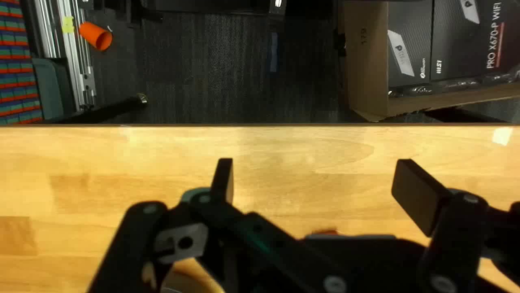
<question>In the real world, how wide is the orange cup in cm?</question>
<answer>7.0 cm.</answer>
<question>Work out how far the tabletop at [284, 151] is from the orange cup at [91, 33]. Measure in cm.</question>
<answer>95.2 cm.</answer>
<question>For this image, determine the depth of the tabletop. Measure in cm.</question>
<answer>42.8 cm.</answer>
